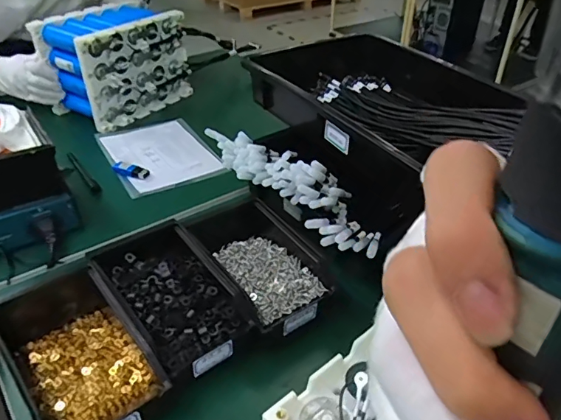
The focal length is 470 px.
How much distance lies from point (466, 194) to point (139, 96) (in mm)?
917

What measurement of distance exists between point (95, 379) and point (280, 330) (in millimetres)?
184

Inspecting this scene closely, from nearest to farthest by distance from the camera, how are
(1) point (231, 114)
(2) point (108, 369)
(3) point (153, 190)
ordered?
1. (2) point (108, 369)
2. (3) point (153, 190)
3. (1) point (231, 114)

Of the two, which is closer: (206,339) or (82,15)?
(206,339)

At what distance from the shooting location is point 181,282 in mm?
513

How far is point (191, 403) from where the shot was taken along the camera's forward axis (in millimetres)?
450

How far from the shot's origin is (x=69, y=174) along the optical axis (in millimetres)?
769

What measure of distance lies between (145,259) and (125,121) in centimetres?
47.5

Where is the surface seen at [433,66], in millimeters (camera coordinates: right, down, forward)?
(272, -255, 818)

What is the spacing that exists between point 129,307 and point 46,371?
10.1cm

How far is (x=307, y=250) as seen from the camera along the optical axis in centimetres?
53.6

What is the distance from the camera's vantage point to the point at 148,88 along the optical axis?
95.1 cm

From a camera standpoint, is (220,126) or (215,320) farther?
(220,126)

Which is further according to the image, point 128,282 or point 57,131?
point 57,131

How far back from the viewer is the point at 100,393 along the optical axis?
0.457 m

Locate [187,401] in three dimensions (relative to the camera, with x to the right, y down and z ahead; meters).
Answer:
(-0.088, 0.181, 0.450)

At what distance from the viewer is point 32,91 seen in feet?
2.945

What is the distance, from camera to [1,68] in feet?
2.871

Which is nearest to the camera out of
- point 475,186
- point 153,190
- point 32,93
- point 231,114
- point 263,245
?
point 475,186

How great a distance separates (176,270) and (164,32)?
59.7 centimetres

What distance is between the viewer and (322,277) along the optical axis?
52.6cm

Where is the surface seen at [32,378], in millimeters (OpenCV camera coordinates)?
(-236, 161, 465)

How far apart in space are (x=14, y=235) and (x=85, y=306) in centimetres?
16.5
